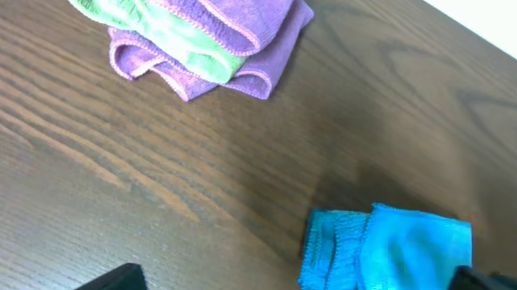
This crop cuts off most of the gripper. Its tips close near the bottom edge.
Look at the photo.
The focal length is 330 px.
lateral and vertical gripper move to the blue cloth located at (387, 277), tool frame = Right: 7 cm and down: 10 cm
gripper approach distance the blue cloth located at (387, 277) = 11 cm
